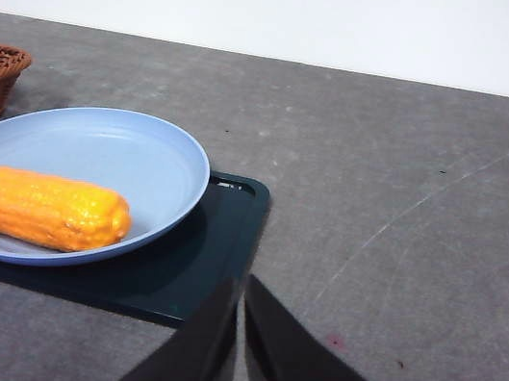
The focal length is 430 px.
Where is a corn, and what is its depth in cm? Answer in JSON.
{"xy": [50, 211], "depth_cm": 26.2}
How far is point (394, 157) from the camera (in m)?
0.460
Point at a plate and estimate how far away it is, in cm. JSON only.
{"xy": [133, 153], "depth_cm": 38.9}
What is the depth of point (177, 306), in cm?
26.0
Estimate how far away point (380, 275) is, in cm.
30.5
